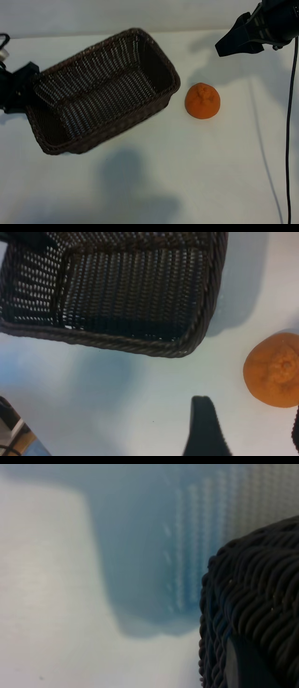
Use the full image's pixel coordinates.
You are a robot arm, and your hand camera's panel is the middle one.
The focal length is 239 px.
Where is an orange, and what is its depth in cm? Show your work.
Pixel: (275, 372)
Endpoints: (271, 336), (271, 405)
Apparent size = 405 − 336 = 69 px
Actual size ≈ 8.3 cm
Distance = focal length × actual size / apparent size = 239 × 8.3 / 69 = 28.7 cm
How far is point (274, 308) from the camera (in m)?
0.338
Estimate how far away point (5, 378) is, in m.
0.477
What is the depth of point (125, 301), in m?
0.387
